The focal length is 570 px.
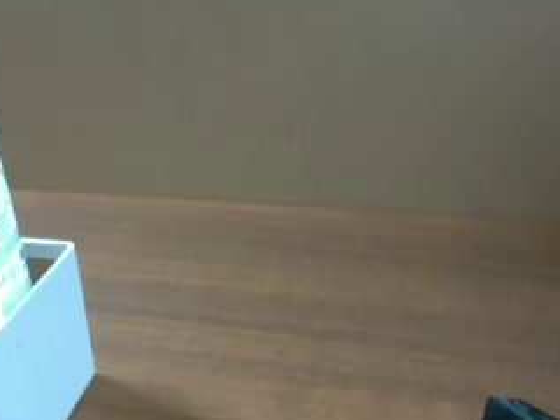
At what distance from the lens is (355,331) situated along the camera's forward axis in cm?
43.2

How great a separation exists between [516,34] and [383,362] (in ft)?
1.082

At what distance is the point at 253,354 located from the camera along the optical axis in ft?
1.327

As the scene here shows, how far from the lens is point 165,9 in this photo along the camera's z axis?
563 millimetres

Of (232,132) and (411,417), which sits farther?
(232,132)

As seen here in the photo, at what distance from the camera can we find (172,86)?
596 millimetres

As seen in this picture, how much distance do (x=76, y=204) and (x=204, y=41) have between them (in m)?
0.235

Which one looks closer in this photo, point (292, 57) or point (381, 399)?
point (381, 399)

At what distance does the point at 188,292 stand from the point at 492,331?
23.7 centimetres

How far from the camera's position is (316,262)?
52.5 cm

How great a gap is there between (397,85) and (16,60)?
16.08 inches

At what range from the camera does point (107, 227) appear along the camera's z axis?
582 mm

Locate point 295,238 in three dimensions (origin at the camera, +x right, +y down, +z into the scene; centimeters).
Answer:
(1.4, 2.8, 56.8)

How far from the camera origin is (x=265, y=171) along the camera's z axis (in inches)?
24.64

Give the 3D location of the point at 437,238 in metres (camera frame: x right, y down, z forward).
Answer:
(0.152, 0.028, 0.572)

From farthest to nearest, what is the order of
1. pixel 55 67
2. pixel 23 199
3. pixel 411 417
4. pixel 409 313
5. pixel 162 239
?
pixel 23 199 > pixel 55 67 > pixel 162 239 > pixel 409 313 > pixel 411 417

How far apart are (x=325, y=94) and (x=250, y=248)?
0.174 meters

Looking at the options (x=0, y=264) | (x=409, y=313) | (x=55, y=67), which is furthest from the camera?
(x=55, y=67)

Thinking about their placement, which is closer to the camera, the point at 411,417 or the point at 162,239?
the point at 411,417

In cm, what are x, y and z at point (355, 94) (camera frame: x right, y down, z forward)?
(7.3, -11.5, 57.8)

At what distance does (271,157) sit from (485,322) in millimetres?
276

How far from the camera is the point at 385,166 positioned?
60.8cm

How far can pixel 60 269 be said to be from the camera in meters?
0.316
